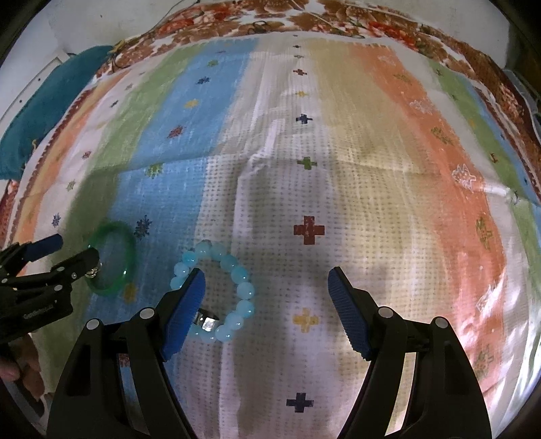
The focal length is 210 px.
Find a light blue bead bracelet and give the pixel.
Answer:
(216,287)

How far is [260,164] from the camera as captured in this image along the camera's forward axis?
162mm

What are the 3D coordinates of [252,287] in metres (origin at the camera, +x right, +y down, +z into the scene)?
(-0.011, 0.042, 0.126)

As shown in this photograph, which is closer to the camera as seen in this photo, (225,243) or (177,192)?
(225,243)

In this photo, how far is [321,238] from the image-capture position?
5.27 inches

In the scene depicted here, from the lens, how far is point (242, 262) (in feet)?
0.439

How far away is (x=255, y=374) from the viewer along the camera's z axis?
0.339 feet

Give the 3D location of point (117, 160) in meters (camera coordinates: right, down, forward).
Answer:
(-0.185, -0.073, 0.196)

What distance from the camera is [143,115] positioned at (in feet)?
0.742

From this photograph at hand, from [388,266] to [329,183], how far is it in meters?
0.074

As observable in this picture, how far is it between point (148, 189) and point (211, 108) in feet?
0.382

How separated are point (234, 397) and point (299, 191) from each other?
0.153m

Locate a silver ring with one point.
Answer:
(208, 321)

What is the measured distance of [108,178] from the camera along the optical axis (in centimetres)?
18.7

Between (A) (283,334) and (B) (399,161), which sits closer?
(A) (283,334)

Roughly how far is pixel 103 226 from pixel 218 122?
161mm

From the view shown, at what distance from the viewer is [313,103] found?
195mm

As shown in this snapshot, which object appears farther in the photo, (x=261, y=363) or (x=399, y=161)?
(x=399, y=161)

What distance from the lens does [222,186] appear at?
15.9cm
